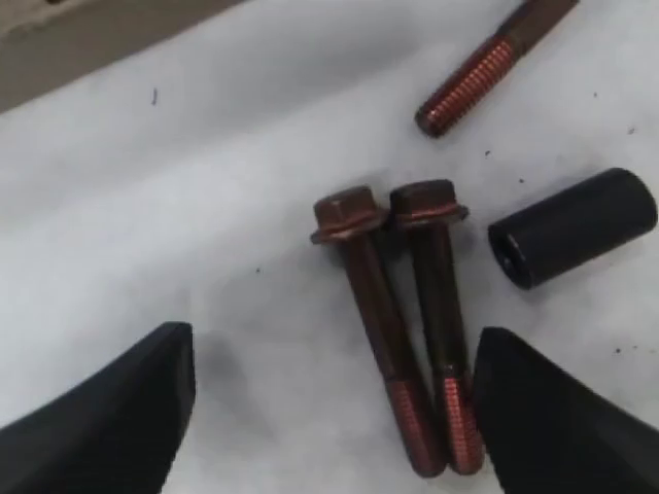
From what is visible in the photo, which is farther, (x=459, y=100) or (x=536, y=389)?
(x=459, y=100)

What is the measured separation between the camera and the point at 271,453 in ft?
0.44

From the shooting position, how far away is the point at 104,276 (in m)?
0.13

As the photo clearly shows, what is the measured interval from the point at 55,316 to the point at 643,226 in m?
0.14

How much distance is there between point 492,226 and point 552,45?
50 millimetres

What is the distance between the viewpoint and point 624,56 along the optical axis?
13.2 centimetres

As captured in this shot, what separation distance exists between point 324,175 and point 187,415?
0.07 metres

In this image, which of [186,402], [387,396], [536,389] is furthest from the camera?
[387,396]

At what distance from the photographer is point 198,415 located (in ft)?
0.44

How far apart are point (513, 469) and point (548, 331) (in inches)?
1.81

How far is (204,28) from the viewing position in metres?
0.13

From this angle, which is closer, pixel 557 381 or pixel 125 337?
pixel 557 381

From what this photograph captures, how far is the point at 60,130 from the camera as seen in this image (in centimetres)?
12.9

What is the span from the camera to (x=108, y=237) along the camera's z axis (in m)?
0.13

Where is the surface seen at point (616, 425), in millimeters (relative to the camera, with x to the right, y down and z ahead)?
(43, 30, 77)

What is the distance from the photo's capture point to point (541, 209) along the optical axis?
0.395ft

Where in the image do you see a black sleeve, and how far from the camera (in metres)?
(571, 227), 0.117 metres

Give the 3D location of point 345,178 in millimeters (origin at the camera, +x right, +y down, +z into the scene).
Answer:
(4, -12, 131)
